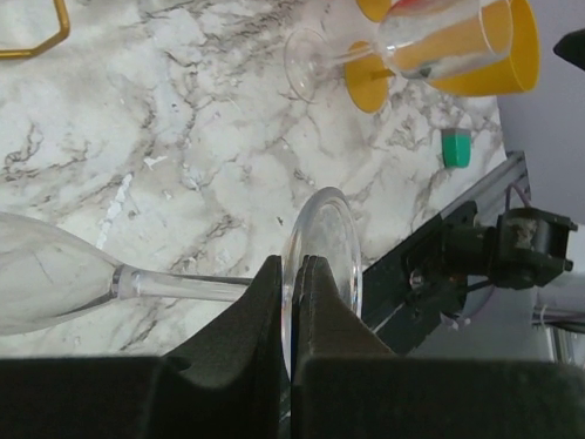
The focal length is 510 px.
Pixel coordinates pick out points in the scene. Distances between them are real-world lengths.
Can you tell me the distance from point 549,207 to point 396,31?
61.3 cm

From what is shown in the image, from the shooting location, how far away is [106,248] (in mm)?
333

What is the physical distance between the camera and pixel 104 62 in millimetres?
330

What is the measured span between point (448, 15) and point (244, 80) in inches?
6.54

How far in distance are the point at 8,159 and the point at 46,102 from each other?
0.040m

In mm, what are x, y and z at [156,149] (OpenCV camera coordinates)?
(-94, -49, 358)

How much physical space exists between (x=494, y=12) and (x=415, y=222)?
0.302 meters

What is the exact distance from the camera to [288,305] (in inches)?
4.20

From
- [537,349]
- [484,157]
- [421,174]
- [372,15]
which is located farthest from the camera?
[537,349]

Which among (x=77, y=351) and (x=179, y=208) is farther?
(x=179, y=208)

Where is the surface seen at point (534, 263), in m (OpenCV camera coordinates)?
(0.258, 0.047, 0.530)

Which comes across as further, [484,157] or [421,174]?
[484,157]

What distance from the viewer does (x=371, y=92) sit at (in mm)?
535

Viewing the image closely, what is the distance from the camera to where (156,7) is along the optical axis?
0.355 metres

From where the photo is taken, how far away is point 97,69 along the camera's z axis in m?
0.327

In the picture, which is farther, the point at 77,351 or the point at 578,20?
the point at 578,20

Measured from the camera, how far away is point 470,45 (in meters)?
0.340

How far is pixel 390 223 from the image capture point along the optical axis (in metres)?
0.568

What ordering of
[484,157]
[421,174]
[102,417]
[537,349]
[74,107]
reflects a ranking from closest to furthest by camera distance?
[102,417] < [74,107] < [421,174] < [484,157] < [537,349]

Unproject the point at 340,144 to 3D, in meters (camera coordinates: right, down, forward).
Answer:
(0.048, -0.074, 0.503)

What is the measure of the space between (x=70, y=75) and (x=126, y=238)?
0.108m

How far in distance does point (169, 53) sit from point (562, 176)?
701 millimetres

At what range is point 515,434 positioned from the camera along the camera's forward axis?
0.030 metres
